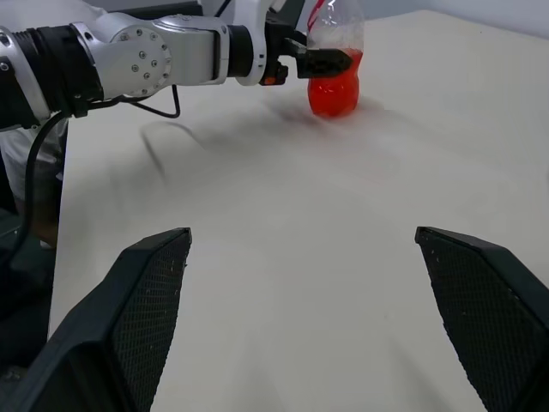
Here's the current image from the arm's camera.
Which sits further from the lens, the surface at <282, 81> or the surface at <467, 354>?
The surface at <282, 81>

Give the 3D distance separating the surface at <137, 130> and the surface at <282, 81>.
18.7 centimetres

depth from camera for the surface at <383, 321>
19.6 centimetres

